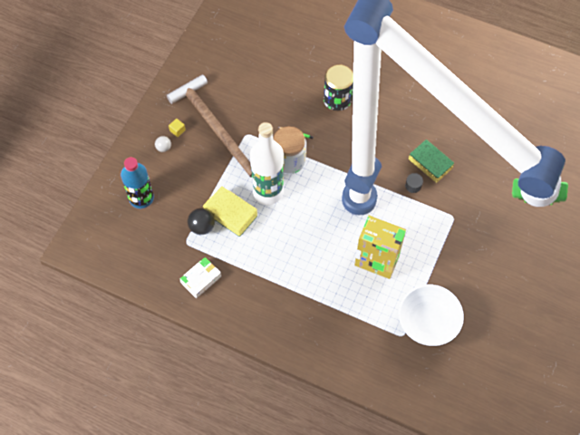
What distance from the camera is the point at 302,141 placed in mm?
2297

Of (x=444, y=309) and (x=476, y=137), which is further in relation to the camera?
(x=476, y=137)

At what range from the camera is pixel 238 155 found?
237.1 centimetres

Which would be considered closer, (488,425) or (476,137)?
(488,425)

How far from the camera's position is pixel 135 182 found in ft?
7.279

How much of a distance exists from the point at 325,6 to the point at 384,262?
0.824 meters

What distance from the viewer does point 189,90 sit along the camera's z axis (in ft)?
8.061

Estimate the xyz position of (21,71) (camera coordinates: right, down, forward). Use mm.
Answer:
(-1004, -547, 3508)

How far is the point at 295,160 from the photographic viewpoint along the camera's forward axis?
2.314 m

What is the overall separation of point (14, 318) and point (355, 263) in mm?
1366

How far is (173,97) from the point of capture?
2.449m

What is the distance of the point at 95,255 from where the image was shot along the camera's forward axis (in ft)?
7.472

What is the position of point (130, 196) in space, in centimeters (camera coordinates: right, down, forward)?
(-38.9, -5.2, 228.4)

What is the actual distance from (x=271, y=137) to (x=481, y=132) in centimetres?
55.5

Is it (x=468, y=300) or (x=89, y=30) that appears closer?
(x=468, y=300)

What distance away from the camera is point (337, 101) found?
7.913 ft

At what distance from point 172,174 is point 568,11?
1.983 m
